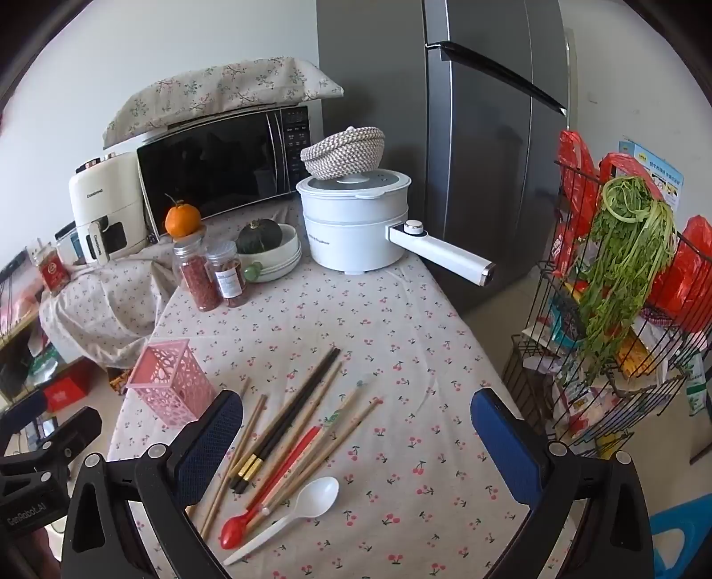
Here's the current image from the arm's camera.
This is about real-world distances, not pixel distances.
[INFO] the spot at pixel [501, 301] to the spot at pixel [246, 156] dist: 981 millimetres
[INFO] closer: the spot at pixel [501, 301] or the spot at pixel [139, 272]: The spot at pixel [139, 272]
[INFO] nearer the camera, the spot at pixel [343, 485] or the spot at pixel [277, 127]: The spot at pixel [343, 485]
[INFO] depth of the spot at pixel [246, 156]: 558 millimetres
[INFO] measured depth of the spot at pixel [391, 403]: 333 millimetres
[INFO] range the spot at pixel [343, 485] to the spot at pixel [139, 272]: 686 millimetres
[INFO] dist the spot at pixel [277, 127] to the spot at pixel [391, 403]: 660 millimetres
